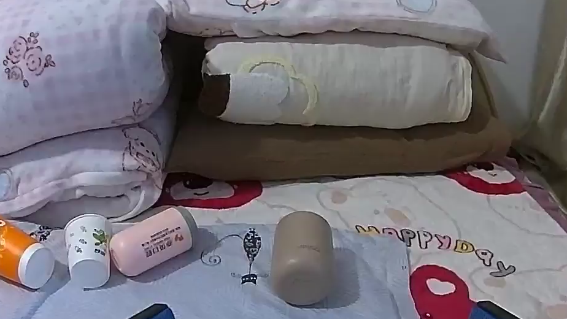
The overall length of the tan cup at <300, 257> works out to 122 millimetres.
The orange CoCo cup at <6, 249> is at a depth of 486 millimetres.
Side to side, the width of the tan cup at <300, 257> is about 76 millimetres.
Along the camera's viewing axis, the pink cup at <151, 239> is 551 millimetres out.
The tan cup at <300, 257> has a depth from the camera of 516 millimetres.
